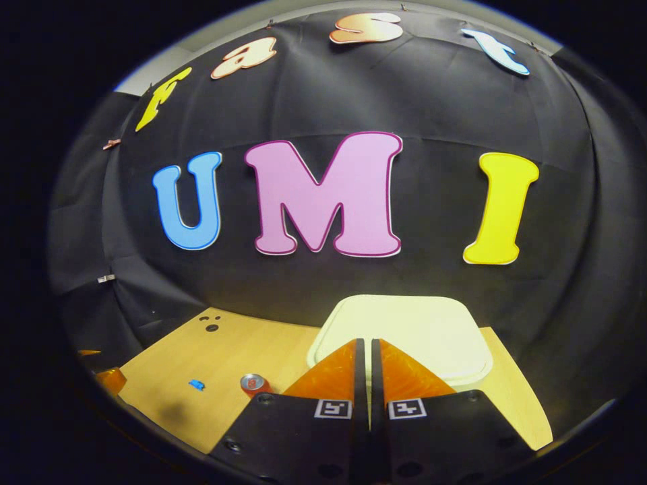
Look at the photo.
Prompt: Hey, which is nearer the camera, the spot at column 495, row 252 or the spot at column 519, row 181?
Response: the spot at column 519, row 181

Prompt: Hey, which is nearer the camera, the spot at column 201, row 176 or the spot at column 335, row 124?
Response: the spot at column 335, row 124

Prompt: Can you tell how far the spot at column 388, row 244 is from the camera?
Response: 458 millimetres

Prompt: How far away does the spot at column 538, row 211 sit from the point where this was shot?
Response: 313 millimetres

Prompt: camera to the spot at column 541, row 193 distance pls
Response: 295 millimetres

